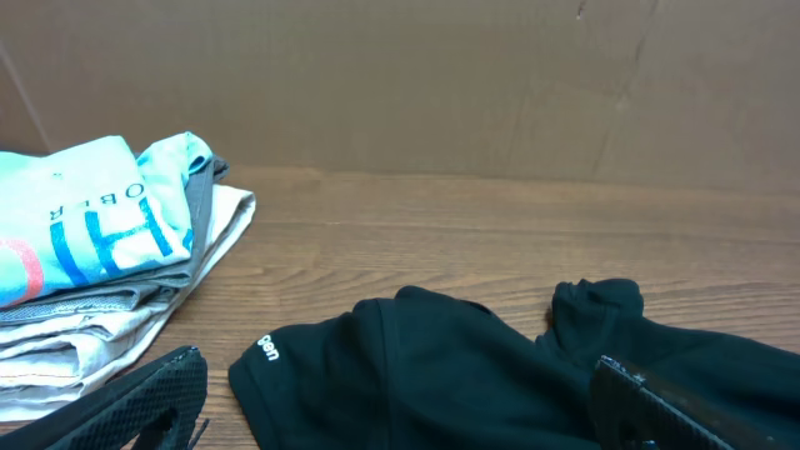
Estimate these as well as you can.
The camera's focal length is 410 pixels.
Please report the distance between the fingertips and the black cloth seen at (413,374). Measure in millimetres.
126
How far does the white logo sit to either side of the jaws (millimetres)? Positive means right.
-93
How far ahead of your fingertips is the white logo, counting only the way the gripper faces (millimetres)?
144
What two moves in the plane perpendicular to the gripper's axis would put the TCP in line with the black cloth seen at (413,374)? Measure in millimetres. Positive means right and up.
[7, -91]
